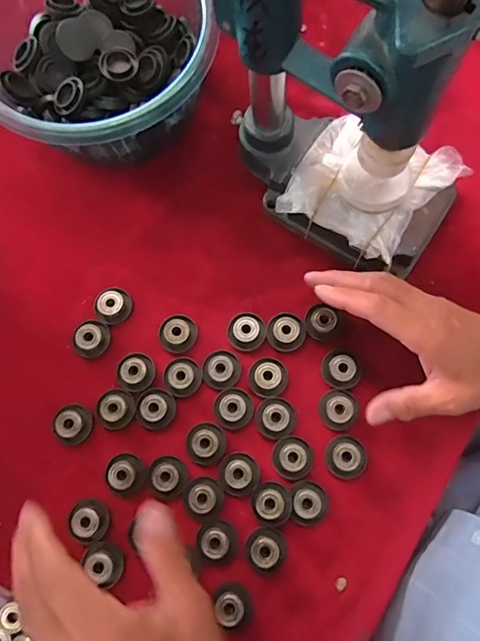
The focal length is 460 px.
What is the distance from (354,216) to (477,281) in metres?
0.128

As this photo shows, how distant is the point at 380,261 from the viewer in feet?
1.220

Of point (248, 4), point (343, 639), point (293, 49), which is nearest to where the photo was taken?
point (248, 4)

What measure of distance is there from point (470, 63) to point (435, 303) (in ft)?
0.903

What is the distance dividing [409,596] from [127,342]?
0.993 ft

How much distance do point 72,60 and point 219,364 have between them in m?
0.310

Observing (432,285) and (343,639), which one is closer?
(343,639)

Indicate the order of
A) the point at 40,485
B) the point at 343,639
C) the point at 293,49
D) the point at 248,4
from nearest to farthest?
the point at 248,4 → the point at 293,49 → the point at 343,639 → the point at 40,485

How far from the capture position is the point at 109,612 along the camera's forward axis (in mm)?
245

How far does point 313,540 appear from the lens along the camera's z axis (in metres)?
0.357

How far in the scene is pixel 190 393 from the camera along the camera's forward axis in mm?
388

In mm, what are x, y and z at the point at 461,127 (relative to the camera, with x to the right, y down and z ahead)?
(216, -187, 436)

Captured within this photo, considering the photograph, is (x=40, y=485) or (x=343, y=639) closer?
(x=343, y=639)

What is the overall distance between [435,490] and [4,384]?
37.5 centimetres

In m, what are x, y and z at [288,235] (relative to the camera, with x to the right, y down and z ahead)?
(0.045, -0.077, 0.414)

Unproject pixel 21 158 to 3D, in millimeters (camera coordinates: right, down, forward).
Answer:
(-211, -157, 449)

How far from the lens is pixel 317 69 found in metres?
0.305

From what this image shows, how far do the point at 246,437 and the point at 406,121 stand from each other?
0.261 meters

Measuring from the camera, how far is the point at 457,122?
43.7 centimetres

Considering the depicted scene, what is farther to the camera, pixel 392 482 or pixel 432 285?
pixel 432 285

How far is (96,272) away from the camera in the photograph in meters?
0.419

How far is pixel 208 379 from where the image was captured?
0.384 metres

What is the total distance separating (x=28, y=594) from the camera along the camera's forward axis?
10.19 inches
